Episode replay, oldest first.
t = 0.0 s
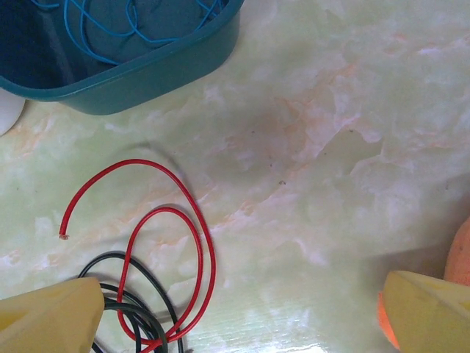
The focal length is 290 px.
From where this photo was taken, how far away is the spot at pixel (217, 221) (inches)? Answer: About 8.0 inches.
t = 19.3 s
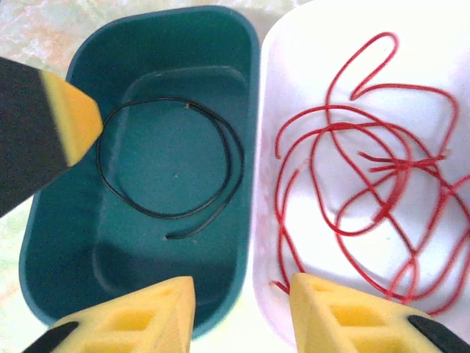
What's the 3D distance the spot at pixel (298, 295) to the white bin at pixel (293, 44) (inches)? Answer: It's about 8.2 inches.
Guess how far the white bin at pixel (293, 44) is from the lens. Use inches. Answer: Close to 9.1 inches.
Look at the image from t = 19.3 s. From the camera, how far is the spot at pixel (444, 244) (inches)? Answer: Somewhere near 8.0 inches.
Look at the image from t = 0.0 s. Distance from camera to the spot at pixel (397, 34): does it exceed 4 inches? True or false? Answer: True
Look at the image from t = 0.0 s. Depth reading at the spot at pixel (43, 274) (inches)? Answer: That's 8.1 inches.
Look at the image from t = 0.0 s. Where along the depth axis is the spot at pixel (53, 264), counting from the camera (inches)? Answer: I'd estimate 8.1 inches.
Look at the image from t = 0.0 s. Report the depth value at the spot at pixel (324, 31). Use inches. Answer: It's about 8.4 inches away.
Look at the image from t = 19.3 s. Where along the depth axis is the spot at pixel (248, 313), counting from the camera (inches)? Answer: Estimated at 8.7 inches.
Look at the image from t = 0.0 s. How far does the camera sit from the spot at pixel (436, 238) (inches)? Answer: Roughly 7.5 inches from the viewpoint.
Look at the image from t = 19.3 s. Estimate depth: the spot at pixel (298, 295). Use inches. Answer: 3.2 inches.
